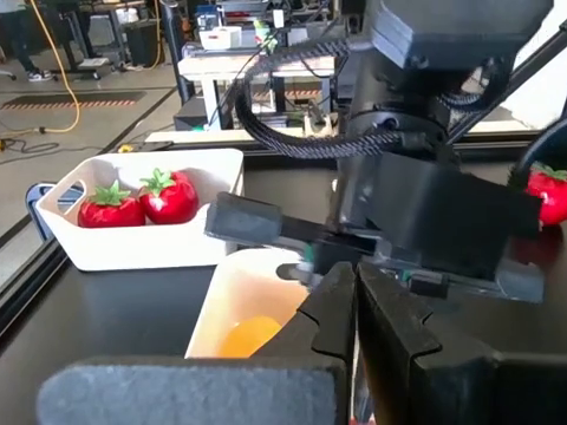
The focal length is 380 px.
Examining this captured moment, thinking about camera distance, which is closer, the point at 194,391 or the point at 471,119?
the point at 194,391

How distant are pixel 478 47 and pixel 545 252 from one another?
0.341 meters

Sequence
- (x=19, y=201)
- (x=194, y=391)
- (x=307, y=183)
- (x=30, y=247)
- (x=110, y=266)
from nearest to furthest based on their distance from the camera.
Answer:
(x=194, y=391) < (x=110, y=266) < (x=307, y=183) < (x=30, y=247) < (x=19, y=201)

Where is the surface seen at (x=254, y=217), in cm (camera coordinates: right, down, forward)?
(-1.3, 0.2, 17.8)

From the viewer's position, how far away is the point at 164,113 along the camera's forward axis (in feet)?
12.551

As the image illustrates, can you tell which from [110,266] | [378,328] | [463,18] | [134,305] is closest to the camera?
[378,328]

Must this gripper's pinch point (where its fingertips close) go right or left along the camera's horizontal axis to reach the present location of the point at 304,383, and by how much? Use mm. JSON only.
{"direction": "left", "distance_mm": 20}

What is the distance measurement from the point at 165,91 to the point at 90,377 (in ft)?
15.835

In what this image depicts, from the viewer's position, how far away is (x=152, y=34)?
5.133m

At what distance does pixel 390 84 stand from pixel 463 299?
24.6cm

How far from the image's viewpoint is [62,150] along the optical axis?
3.215m

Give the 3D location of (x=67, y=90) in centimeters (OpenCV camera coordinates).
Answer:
(-242.4, -138.8, 459.1)

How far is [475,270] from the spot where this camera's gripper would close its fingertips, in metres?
0.066

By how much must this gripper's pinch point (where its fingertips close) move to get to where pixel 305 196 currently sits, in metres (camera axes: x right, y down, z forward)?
(0.011, -0.042, 0.431)

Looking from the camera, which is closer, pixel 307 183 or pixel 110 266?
pixel 110 266

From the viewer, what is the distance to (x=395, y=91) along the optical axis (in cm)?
18.9

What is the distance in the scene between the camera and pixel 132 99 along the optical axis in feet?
14.102

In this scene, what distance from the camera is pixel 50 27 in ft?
15.513

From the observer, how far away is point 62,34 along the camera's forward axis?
4.846 meters

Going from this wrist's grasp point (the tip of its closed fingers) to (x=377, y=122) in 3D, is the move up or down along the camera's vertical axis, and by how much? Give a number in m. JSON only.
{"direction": "up", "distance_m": 0.066}

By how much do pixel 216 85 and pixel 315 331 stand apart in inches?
67.43

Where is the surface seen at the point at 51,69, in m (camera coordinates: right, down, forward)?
(-2.805, -1.750, 4.952)

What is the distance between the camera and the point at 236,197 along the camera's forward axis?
0.181 metres

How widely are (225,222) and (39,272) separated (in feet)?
1.130

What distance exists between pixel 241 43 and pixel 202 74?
10.36 inches

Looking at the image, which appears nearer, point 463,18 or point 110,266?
point 463,18

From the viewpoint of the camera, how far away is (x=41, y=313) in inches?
15.28
